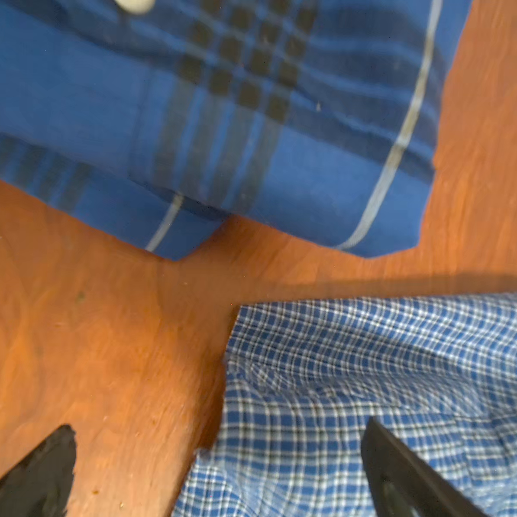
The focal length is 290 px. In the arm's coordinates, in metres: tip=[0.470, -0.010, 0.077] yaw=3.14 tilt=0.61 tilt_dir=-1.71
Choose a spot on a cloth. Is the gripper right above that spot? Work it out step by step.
Cloth: at (500, 381)
Spot straight below the gripper: (207, 388)
Gap right in the picture: about 0.164 m
Gap up in the picture: about 0.000 m
Picture right, in the arm's axes = (cos(yaw), sin(yaw)) = (cos(3.14), sin(3.14)) = (-1.000, 0.002)
Picture up, in the arm's axes = (-sin(yaw), cos(yaw)) = (-0.002, -1.000)
Move = gap right * picture right + gap up * picture up = 0.164 * (-1.000, 0.002) + 0.000 * (-0.002, -1.000) = (-0.164, 0.000) m
Target = tip + move = (0.470, -0.010) + (-0.164, 0.000) = (0.306, -0.010) m
Length of the move = sqrt((-0.164)^2 + 0.000^2) = 0.164 m
Lined up (within 0.02 m)? 0.164 >= 0.02, so no
